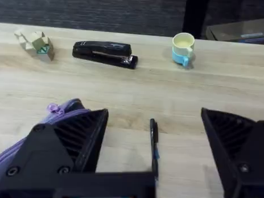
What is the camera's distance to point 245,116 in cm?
46.5

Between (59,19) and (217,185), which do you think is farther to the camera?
(59,19)

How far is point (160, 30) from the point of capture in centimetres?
194.0

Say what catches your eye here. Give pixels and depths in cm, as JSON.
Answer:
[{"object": "pen", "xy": [154, 144], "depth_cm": 44.3}]

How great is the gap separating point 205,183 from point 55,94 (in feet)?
1.321

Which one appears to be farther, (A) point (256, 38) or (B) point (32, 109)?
(A) point (256, 38)

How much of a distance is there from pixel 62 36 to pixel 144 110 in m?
0.363

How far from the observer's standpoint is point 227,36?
1.727 meters

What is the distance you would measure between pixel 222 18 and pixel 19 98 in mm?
1998

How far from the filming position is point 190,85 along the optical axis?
1.714ft

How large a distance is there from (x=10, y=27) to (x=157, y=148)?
61.1 centimetres

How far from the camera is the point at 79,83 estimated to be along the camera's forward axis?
1.821 ft

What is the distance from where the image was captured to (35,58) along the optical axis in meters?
0.614

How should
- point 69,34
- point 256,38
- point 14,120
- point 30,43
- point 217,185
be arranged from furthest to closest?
point 256,38, point 69,34, point 30,43, point 14,120, point 217,185

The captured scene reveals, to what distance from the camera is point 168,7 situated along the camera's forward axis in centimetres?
212.5

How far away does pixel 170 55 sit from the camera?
0.585 meters

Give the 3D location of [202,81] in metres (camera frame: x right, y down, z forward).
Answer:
(0.185, -0.047, 0.527)

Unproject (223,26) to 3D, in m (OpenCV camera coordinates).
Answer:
(0.825, -0.657, 1.800)
